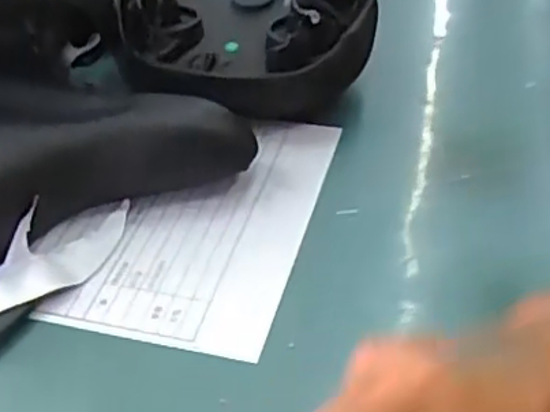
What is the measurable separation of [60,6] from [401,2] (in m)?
0.51

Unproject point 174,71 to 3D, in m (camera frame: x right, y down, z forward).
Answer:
(-0.066, -0.088, 0.526)

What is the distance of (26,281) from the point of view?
42.7 centimetres

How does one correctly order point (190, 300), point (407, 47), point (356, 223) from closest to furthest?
1. point (190, 300)
2. point (356, 223)
3. point (407, 47)

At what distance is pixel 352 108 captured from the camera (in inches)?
22.05

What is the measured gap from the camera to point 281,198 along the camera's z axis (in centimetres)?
49.3

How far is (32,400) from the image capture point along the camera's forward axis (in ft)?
1.22

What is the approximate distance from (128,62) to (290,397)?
0.845 ft

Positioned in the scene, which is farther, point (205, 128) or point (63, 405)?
point (205, 128)

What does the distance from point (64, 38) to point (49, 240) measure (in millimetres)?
144

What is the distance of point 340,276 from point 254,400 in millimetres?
95

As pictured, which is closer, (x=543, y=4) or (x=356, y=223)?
(x=356, y=223)

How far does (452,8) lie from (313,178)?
1.666 feet

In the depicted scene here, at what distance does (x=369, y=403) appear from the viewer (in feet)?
0.74

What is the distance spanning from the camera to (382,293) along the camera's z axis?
1.437ft

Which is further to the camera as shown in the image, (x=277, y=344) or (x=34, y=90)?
(x=34, y=90)

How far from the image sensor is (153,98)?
1.571ft

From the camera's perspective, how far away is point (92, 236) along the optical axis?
0.46 m

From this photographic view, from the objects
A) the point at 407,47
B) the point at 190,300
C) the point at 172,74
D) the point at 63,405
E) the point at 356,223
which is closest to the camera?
the point at 63,405

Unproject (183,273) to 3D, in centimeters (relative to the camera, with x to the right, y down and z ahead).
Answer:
(-5.0, 3.7, 43.9)

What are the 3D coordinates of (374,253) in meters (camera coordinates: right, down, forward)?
(0.057, 0.027, 0.459)

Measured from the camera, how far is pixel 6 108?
1.543ft

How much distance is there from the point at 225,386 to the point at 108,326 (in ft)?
0.25
